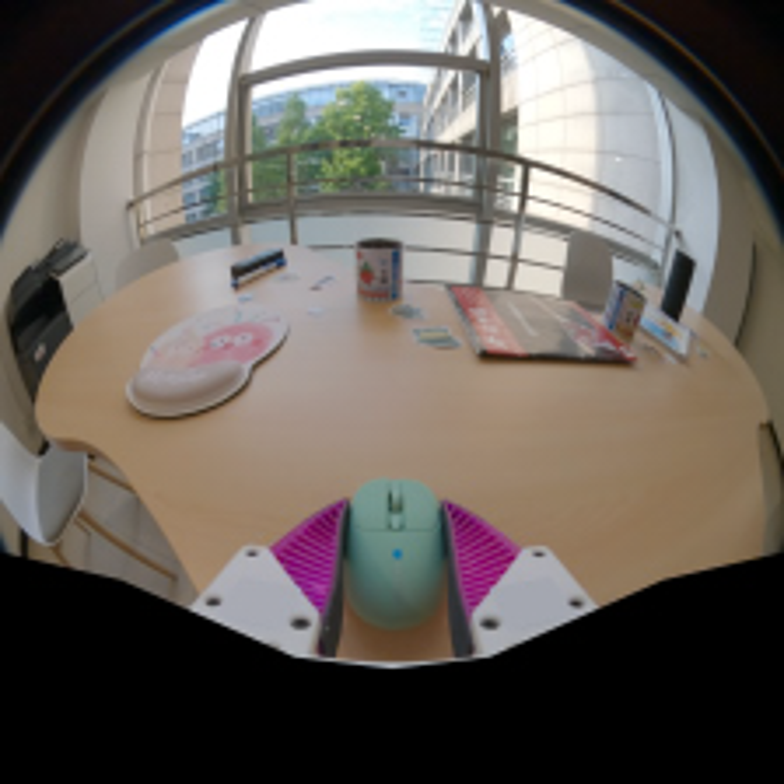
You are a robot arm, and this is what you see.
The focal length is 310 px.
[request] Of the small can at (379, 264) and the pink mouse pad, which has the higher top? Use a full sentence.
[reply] Of the small can at (379, 264) and the pink mouse pad, the small can is taller.
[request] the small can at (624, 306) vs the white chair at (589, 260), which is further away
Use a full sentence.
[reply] Of the small can at (624, 306) and the white chair at (589, 260), the more remote from the camera is the white chair.
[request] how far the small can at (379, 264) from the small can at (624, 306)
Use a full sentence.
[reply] A straight line from the small can at (379, 264) to the small can at (624, 306) would be 16.5 inches long.
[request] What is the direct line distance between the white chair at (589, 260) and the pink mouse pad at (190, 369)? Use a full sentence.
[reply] The distance of the white chair at (589, 260) from the pink mouse pad at (190, 369) is about 64.5 inches.
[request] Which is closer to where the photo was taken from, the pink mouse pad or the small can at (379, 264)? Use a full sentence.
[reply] Looking at the pink mouse pad and the small can at (379, 264), what sits nearer the lens is the pink mouse pad.
